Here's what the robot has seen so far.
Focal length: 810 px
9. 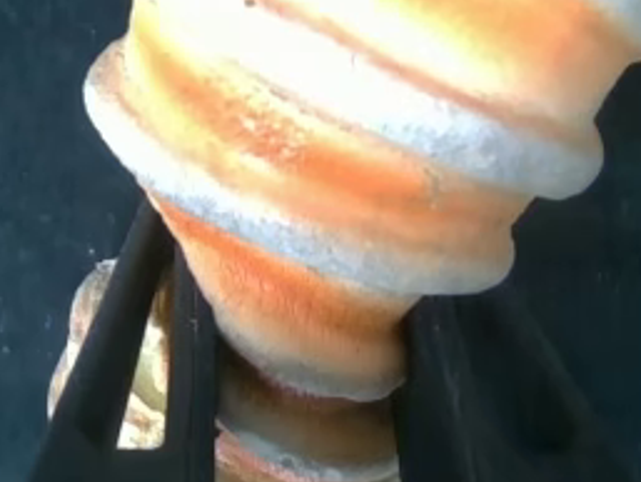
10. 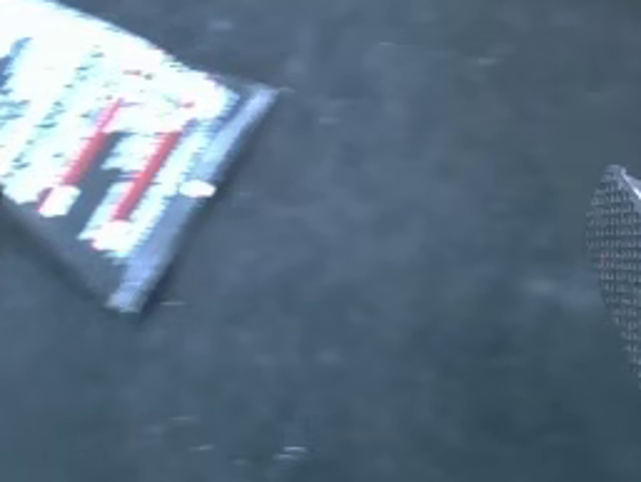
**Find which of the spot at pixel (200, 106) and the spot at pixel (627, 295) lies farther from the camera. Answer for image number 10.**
the spot at pixel (200, 106)

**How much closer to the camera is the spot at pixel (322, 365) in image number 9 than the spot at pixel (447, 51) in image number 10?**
5.6 in

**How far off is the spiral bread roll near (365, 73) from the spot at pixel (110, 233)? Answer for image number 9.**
2.8 in

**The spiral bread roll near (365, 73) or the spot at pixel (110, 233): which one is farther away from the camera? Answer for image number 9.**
the spot at pixel (110, 233)

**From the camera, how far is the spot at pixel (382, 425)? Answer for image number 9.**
4.2 in

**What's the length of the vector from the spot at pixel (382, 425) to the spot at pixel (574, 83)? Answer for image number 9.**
1.9 in

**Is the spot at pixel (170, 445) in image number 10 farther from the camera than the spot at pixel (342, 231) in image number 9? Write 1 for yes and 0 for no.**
1

